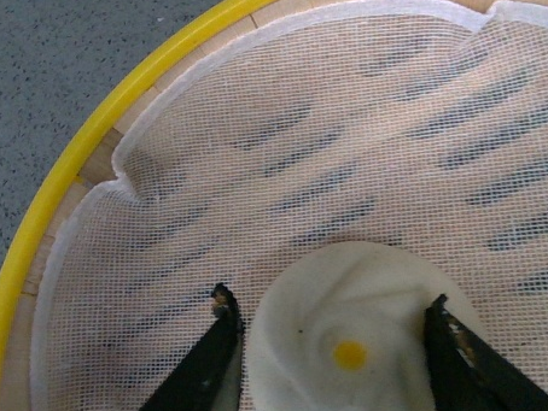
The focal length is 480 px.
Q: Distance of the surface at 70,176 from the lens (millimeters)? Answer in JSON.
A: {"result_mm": 139}
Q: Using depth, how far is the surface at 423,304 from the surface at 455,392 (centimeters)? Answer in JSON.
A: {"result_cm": 2.1}
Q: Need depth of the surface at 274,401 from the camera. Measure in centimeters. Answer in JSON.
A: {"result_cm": 9.5}
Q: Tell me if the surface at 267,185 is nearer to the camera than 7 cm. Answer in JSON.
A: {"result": false}
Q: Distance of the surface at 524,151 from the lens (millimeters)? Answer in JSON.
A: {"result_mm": 135}
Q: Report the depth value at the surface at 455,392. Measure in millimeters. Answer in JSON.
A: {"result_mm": 79}
